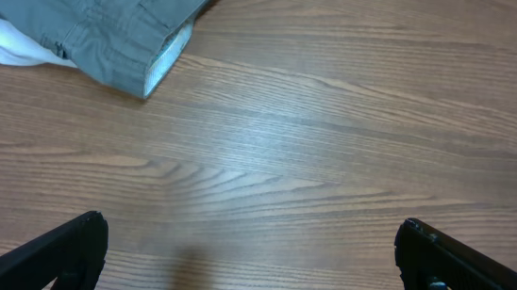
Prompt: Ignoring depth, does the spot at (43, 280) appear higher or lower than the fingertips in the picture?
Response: Lower.

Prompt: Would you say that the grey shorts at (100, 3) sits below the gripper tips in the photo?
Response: No.

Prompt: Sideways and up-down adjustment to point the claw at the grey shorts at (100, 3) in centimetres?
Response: 17.9 centimeters to the left / 4.0 centimeters up.

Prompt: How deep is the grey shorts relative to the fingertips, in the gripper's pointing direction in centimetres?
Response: 30.8 centimeters.

